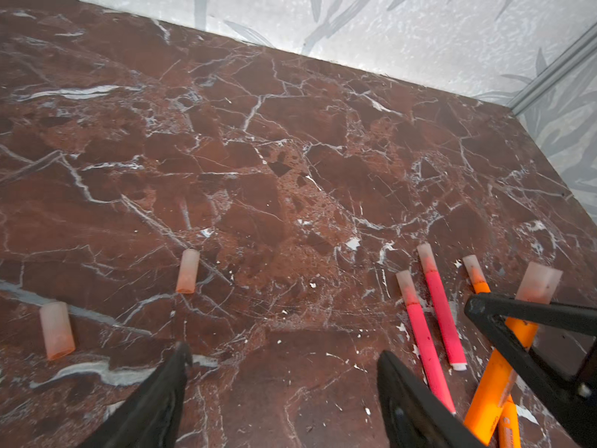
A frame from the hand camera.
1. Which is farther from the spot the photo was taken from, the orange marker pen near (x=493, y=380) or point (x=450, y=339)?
point (x=450, y=339)
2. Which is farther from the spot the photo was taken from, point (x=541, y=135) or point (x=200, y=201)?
point (x=541, y=135)
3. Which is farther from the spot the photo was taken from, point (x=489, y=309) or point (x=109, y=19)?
point (x=109, y=19)
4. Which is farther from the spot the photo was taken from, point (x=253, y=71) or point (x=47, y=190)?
point (x=253, y=71)
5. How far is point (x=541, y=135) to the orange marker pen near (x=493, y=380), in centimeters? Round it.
77
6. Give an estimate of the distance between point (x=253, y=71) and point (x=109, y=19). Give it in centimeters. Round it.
22
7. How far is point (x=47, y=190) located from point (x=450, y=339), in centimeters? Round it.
43
